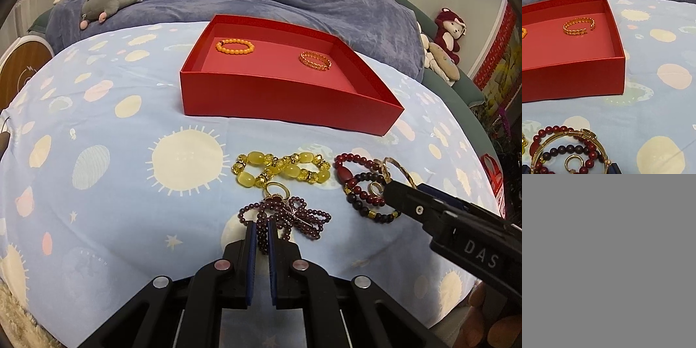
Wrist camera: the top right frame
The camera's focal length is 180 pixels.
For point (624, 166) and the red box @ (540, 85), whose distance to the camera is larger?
Farther: the red box @ (540, 85)

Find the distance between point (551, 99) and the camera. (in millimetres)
It's roughly 198 millimetres from the lens.

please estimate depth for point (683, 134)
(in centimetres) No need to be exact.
About 16 centimetres.

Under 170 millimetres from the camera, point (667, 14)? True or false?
false

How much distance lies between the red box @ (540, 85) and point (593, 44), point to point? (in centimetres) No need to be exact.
approx 13 centimetres

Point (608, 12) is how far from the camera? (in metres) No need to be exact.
Estimated at 0.28 metres.

